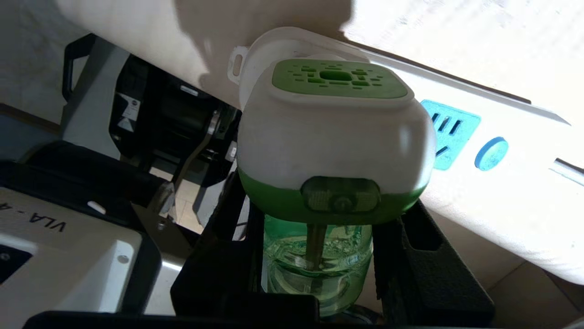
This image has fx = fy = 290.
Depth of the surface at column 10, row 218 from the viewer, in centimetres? 27.5
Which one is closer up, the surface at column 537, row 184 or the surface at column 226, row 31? surface at column 226, row 31
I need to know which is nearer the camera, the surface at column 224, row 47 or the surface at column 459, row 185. surface at column 224, row 47
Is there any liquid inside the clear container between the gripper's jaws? Yes, there is some liquid inside it.
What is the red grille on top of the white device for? The grille is green, not red.
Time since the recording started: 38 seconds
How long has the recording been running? The recording has been running for 38 seconds.
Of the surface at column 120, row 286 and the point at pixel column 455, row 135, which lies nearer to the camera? point at pixel column 455, row 135
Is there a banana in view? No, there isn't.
